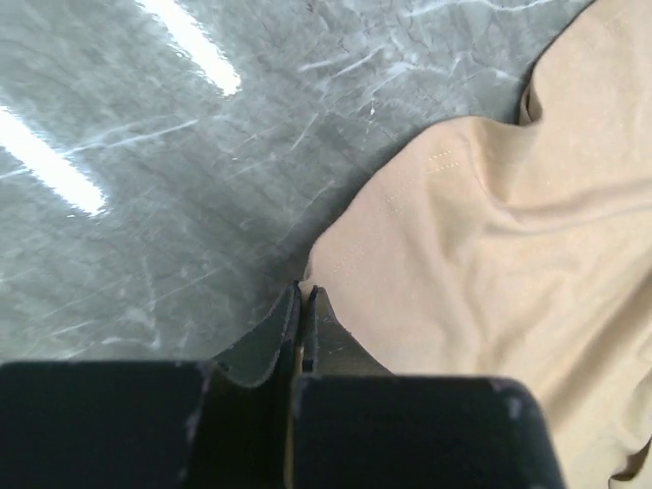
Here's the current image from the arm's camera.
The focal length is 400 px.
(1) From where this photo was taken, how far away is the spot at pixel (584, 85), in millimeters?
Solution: 223 millimeters
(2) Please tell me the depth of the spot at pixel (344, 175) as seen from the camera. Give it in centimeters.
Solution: 19.2 centimeters
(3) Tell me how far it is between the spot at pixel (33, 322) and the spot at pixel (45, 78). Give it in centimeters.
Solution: 9.6 centimeters
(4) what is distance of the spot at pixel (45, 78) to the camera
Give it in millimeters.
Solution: 141 millimeters
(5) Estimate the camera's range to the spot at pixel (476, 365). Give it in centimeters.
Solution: 26.3 centimeters
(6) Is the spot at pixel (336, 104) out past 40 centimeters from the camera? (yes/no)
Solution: no
